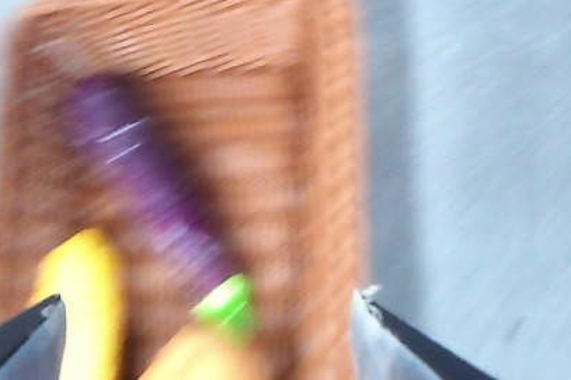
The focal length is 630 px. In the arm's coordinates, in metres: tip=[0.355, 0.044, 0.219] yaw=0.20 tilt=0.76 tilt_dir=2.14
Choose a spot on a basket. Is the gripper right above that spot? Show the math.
Basket: at (181, 133)
Going straight down, the gripper lands at: (332, 357)
Error right in the picture ≈ -0.084 m
Error up in the picture ≈ 0.127 m
Picture right, in the arm's axes = (cos(yaw), sin(yaw)) = (cos(0.20), sin(0.20)) = (0.980, 0.199)
Picture up, in the arm's axes = (-sin(yaw), cos(yaw)) = (-0.199, 0.980)
Move = error right × picture right + error up × picture up = -0.084 × (0.980, 0.199) + 0.127 × (-0.199, 0.980) = (-0.108, 0.108) m
Target = tip + move = (0.355, 0.044) + (-0.108, 0.108) = (0.247, 0.152) m
Length of the move = √((-0.108)² + 0.108²) = 0.153 m
Lined up (within 0.02 m)? 0.153 ≥ 0.02, so no
